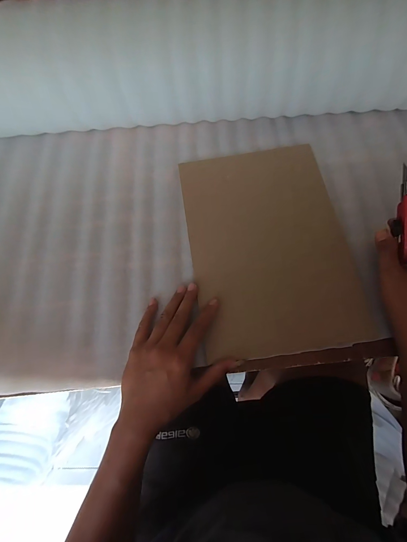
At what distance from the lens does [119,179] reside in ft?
1.623

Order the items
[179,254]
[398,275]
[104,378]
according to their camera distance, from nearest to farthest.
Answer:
[398,275] → [104,378] → [179,254]

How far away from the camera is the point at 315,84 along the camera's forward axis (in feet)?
1.431

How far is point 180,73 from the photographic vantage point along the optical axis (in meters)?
0.415

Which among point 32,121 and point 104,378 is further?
point 32,121

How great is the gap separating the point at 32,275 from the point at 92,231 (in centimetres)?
11.1

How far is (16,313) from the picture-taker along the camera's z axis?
407mm

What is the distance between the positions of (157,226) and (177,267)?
7.9 centimetres

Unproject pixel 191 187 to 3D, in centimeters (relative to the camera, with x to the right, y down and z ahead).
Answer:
(-1.9, -13.8, 46.5)

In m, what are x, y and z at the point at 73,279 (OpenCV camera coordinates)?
(-0.198, 0.013, 0.425)

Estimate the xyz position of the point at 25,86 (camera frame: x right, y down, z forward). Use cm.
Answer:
(-27.8, -28.8, 45.1)

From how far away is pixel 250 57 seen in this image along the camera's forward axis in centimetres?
40.2

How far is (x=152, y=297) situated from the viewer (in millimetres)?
403

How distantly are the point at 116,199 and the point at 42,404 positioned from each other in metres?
1.016

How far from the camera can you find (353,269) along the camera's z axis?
0.390m

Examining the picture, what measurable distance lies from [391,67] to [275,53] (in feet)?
0.607

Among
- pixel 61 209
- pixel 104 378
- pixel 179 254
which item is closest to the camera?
pixel 104 378

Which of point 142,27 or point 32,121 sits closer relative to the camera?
point 142,27

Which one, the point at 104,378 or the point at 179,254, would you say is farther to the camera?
the point at 179,254

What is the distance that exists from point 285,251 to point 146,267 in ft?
0.697

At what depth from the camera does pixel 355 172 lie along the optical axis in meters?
0.459

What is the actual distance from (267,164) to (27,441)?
52.57 inches

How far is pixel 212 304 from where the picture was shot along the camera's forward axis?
0.379 meters
